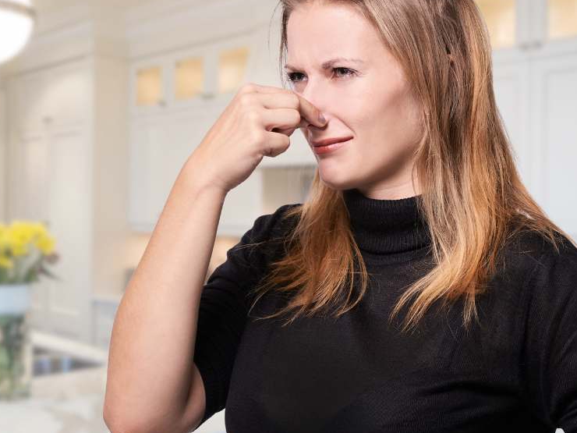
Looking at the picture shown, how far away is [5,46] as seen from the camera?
213cm

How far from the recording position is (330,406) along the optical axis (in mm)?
741

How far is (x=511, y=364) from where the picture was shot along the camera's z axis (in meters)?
0.71

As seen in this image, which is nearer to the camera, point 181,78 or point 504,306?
point 504,306

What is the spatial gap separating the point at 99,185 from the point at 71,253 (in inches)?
21.1

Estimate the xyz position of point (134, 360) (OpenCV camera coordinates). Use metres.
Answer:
(-0.16, 0.15, 0.78)

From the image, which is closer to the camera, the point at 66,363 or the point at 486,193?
the point at 486,193

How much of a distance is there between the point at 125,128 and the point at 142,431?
4371 mm

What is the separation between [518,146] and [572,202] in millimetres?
311

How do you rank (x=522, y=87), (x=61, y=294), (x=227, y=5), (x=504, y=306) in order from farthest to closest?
(x=61, y=294)
(x=227, y=5)
(x=522, y=87)
(x=504, y=306)

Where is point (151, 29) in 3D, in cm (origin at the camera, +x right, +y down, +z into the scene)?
(-88, -121, 475)

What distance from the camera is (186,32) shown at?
178 inches

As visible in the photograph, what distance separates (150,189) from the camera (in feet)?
15.8

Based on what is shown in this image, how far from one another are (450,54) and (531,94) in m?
2.17

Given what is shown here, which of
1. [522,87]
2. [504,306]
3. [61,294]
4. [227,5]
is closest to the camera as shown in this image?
[504,306]

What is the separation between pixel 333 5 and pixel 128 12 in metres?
4.32

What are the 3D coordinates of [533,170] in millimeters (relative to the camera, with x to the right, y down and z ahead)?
(963, -181, 2814)

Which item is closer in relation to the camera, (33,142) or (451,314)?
(451,314)

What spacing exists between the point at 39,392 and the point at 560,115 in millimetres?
2063

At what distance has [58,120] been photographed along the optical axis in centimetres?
515

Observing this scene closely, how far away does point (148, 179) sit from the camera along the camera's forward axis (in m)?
4.83

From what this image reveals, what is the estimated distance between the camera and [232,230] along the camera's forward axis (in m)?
4.24

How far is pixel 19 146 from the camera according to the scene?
560 cm
